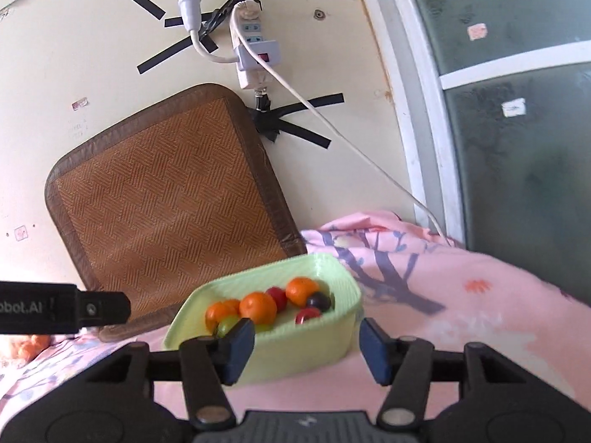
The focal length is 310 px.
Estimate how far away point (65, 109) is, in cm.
37.6
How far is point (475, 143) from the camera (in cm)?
40.2
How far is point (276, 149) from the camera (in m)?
0.495
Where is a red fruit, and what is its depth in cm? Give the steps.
Position in the image: (278, 295)
Opposite edges: (272, 286), (285, 308)
Apparent size = sqrt((285 - 272)^2 + (308 - 286)^2) = 26 px
Real size: about 2.8 cm
Depth = focal length * real size / apparent size = 310 * 2.8 / 26 = 33.4 cm
